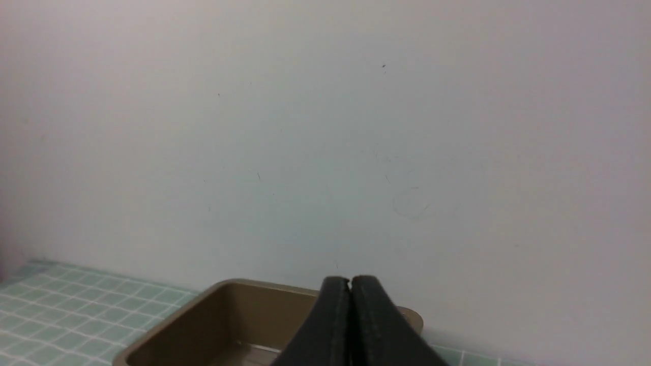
the spot at x=260, y=301 depth value:
67.0cm.
the spot at x=49, y=138 distance to camera:
87.3cm.
the bin near x=203, y=315 camera distance:
64.0cm.
the spot at x=191, y=200 z distance from camera:
78.5cm.
camera proximity the spot at x=634, y=191 vs the spot at x=137, y=241:
The spot at x=634, y=191.
